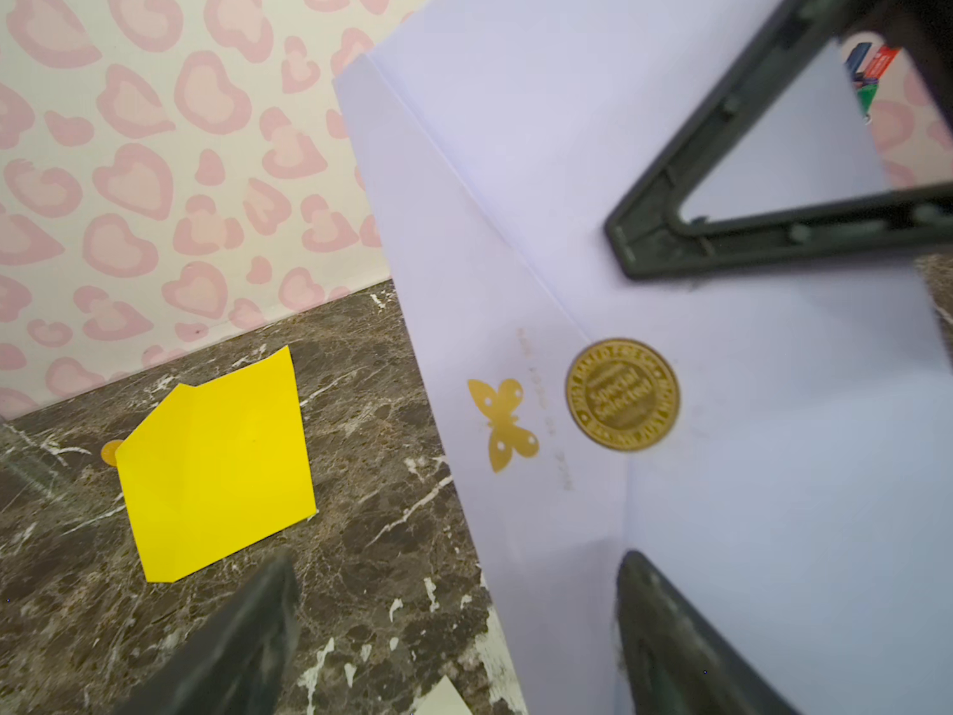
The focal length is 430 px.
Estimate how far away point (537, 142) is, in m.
0.104
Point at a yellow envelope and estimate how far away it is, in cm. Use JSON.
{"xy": [212, 462], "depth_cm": 39.4}
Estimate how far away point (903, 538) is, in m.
0.075
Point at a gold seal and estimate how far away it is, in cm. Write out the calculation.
Pixel: (624, 395)
Endpoints: (584, 433), (660, 356)
Size in pixels = sqrt((660 - 584)**2 + (433 - 356)**2) = 108 px
Actual size ~ 2.3 cm
Distance = focal length * actual size / size in pixels = 430 * 2.3 / 108 = 9.2 cm
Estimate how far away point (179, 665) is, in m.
0.063
